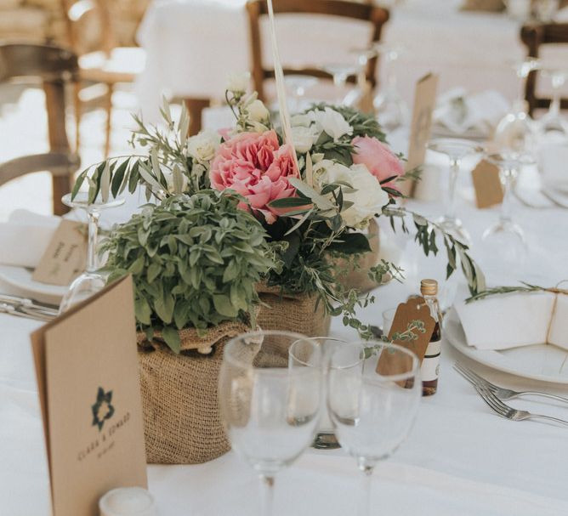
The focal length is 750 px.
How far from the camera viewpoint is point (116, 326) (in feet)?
1.91

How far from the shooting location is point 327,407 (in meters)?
0.55

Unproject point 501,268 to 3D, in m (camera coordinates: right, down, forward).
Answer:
(0.37, 0.02, 1.30)

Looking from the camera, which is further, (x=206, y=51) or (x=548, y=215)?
(x=206, y=51)

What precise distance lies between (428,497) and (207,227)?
12.7 inches

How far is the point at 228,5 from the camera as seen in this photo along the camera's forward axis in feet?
10.3

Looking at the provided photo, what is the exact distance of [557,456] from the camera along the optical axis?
77 centimetres

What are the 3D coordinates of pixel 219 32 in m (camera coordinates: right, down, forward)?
(-0.26, -0.92, 3.09)

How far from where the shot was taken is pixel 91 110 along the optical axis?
5609mm

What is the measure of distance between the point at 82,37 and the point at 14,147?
1.10m

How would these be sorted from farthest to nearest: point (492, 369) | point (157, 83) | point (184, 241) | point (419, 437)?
point (157, 83), point (492, 369), point (419, 437), point (184, 241)

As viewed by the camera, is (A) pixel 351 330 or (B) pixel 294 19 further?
(B) pixel 294 19

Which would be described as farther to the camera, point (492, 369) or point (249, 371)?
point (492, 369)

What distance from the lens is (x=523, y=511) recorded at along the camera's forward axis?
0.69 metres

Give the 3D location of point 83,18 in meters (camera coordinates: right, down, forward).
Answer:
(-1.38, -1.65, 5.19)

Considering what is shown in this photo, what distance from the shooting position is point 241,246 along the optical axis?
0.67 m

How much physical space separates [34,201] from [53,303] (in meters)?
2.94

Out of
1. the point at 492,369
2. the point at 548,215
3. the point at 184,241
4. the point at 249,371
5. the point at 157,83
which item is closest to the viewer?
the point at 249,371

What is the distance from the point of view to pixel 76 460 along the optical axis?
1.83ft

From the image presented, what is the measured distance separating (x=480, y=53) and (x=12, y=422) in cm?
302

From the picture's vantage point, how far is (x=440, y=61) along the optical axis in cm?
333

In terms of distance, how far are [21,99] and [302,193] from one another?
5.37m

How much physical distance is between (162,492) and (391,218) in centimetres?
50
